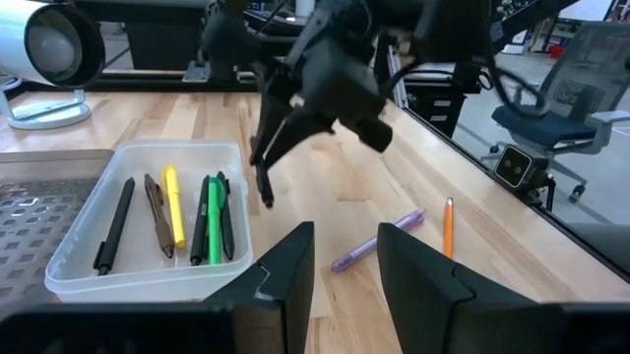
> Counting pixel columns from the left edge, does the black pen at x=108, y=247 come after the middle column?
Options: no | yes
no
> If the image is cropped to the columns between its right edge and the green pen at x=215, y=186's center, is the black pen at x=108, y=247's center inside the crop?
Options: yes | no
no
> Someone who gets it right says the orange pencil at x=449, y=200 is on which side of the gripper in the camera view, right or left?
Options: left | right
right
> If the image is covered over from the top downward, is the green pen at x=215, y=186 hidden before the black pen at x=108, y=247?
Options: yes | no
yes
